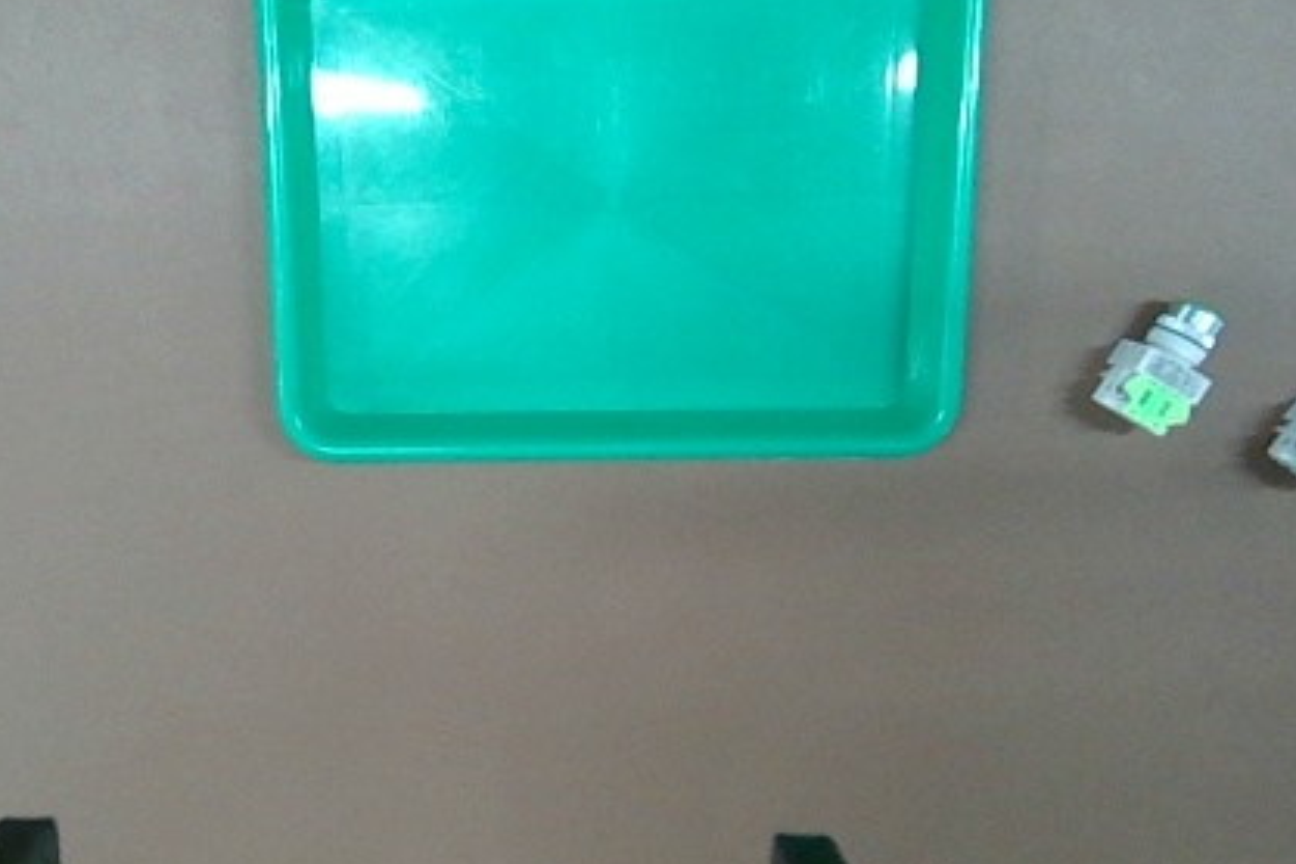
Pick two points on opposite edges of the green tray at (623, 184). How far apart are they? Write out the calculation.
Real span ≈ 33.6 cm
Edge pixels: (273, 190), (975, 185)
Apparent span = √((975 - 273)² + (190 - 185)²) = 702 px
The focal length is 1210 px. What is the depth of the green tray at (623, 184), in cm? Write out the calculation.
Depth = focal length × real span / apparent span = 1210 × 33.6 / 702 = 57.9 cm
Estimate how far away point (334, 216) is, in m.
0.602
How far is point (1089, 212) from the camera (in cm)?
59.5
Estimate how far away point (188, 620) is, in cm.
65.1
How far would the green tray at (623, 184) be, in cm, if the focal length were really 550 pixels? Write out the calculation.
Depth = focal length × real span / apparent span = 550 × 33.6 / 702 = 26.3 cm
